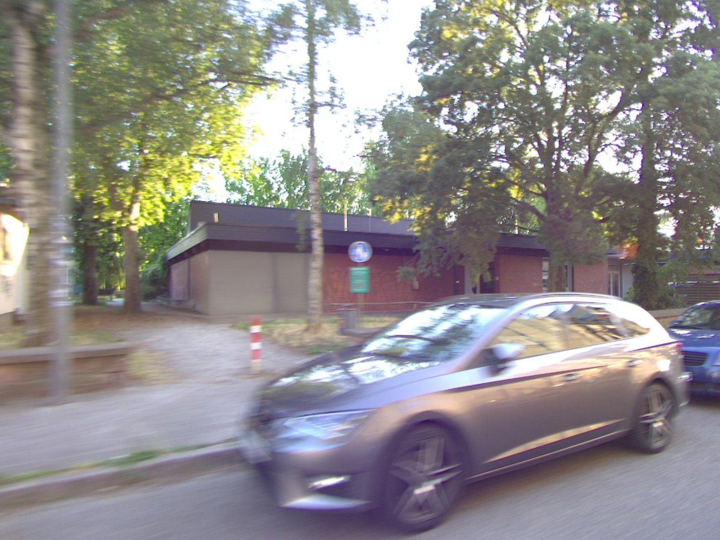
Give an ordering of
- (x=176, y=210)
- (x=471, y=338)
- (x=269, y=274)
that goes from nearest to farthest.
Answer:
(x=471, y=338)
(x=269, y=274)
(x=176, y=210)

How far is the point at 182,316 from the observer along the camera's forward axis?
55.8ft

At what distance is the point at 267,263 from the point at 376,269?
18.7 feet

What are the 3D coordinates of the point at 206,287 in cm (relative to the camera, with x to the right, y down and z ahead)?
(-668, 73, 2012)

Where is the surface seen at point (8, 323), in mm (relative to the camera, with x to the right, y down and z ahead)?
(-8919, 1305, 12008)

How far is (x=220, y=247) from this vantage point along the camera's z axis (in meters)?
20.2

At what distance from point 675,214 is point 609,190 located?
17.9 feet

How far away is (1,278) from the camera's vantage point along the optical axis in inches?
484

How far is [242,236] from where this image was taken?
19616mm

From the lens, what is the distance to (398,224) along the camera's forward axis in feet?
104

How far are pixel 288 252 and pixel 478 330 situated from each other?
1897 cm

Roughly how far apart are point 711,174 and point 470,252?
722cm

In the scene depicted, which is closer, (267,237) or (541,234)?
(541,234)

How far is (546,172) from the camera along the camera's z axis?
493 inches

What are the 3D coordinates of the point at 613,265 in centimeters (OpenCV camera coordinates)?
(2218, -40, 3846)

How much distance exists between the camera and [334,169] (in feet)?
40.3

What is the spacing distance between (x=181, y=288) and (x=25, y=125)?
21913 millimetres

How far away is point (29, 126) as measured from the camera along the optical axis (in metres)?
6.87

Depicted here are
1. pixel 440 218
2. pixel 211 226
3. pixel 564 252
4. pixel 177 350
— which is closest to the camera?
pixel 177 350

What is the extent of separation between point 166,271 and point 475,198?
27.3m

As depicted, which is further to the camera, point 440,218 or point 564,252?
point 440,218

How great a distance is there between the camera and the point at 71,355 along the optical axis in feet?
19.0

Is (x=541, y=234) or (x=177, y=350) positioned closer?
(x=177, y=350)
